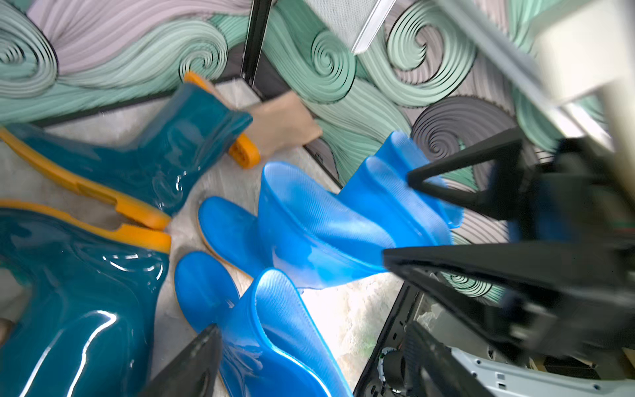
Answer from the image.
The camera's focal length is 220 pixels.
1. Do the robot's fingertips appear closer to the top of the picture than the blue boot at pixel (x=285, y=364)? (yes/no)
Yes.
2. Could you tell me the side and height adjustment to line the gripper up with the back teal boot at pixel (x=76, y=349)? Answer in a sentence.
You'd go 27.2 centimeters to the left and 16.7 centimeters down.
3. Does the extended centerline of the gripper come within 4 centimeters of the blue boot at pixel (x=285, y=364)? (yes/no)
No
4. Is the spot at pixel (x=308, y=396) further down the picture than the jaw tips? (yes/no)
Yes.
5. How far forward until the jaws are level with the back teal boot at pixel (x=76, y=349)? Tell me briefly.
Estimated 9.4 centimeters.
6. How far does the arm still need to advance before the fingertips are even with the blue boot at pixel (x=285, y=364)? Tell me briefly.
Approximately 3.2 centimeters.
